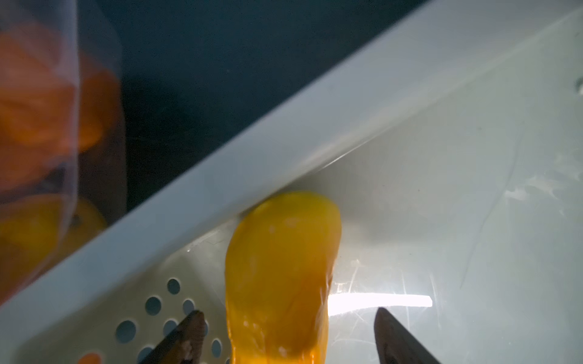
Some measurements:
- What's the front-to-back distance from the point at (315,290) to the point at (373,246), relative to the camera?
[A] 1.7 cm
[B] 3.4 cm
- B
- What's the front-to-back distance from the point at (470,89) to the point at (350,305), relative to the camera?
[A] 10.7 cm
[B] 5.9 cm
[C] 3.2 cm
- C
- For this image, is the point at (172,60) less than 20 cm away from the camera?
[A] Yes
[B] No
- A
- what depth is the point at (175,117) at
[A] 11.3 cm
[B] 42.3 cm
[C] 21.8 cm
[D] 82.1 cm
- A
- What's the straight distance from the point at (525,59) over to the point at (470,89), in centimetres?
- 2.2 cm
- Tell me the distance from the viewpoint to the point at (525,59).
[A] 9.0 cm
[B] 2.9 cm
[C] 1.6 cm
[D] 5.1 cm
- A
